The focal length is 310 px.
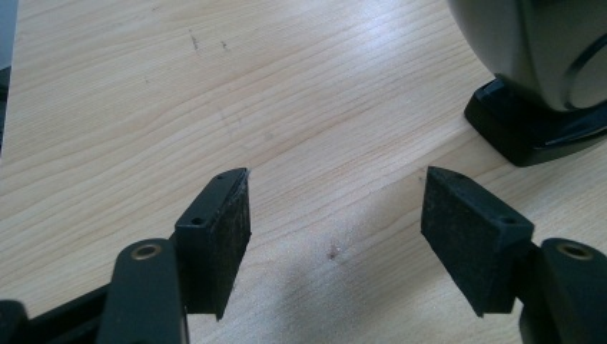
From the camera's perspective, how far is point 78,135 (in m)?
0.211

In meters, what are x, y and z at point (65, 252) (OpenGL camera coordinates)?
(-0.129, -0.044, -0.166)

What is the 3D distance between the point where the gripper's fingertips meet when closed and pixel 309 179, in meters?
0.056

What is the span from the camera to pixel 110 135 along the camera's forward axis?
207 mm

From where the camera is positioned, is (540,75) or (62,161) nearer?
(540,75)

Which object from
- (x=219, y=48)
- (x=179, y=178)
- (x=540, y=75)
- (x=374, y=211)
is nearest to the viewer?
(x=540, y=75)

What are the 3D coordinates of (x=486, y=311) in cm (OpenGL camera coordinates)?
(4.4, -3.4, -7.4)

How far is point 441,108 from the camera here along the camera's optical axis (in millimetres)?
182

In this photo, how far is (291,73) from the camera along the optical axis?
214 mm

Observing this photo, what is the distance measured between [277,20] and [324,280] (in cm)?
20.5

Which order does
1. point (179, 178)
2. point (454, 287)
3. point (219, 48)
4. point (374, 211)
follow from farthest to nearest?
point (219, 48), point (179, 178), point (374, 211), point (454, 287)

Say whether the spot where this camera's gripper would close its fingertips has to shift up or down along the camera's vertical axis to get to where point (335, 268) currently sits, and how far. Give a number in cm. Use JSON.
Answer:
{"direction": "down", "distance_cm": 3.7}

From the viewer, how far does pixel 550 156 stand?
151 mm

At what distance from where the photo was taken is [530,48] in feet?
0.261

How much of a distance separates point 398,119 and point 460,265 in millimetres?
114

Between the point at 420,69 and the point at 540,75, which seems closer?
the point at 540,75

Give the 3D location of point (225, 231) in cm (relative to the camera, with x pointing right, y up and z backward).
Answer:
(-2.0, -1.5, -8.0)

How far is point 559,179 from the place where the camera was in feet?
0.492

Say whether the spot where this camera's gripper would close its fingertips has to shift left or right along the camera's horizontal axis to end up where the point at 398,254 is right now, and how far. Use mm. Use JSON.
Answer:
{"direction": "right", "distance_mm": 34}

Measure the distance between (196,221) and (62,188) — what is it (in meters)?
0.169

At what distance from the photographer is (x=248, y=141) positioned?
0.189m

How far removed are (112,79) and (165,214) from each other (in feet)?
0.449

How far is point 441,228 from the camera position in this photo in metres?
0.092

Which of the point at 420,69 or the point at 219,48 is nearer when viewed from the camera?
the point at 420,69

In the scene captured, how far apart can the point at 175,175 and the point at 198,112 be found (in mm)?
49

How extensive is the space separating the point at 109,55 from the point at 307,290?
24.9 cm

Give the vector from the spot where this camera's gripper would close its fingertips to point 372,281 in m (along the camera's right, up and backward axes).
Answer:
(0.021, -0.041, -0.024)
